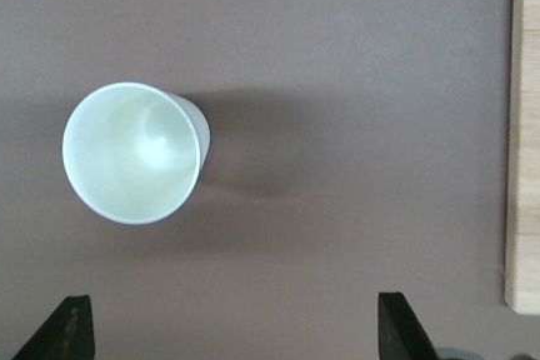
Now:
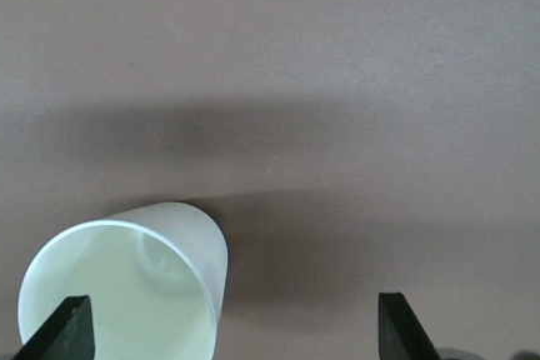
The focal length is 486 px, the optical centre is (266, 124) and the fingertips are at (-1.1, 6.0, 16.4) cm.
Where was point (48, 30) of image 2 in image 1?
out of view
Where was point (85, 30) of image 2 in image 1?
out of view
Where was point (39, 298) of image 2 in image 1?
[76, 144]
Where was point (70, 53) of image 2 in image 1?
out of view
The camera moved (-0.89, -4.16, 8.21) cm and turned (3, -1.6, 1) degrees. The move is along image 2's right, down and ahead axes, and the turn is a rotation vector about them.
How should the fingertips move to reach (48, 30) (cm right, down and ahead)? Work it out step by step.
In image 1: out of view, so can't triangulate
Depth ≈ 25.6 cm
Right of the camera = (x - centre x) × depth / focal length = (48 - 266) × 25.6 / 486 = -11.5 cm
Down from the camera = (y - centre y) × depth / focal length = (30 - 124) × 25.6 / 486 = -5.0 cm
Offset = (right, down, depth) - fingertips = (-11.5, -5.0, 25.6) - (-1.1, 6.0, 16.4) = (-10.4, -11.0, 9.2) cm
Is that point where the fingertips would close? no
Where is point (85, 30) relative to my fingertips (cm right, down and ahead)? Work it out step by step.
In image 1: out of view, so can't triangulate
Depth ≈ 25.4 cm
Right of the camera = (x - centre x) × depth / focal length = (85 - 266) × 25.4 / 486 = -9.5 cm
Down from the camera = (y - centre y) × depth / focal length = (30 - 124) × 25.4 / 486 = -4.9 cm
Offset = (right, down, depth) - fingertips = (-9.5, -4.9, 25.4) - (-1.1, 6.0, 16.4) = (-8.4, -10.9, 9.0) cm
Is that point where the fingertips would close? no
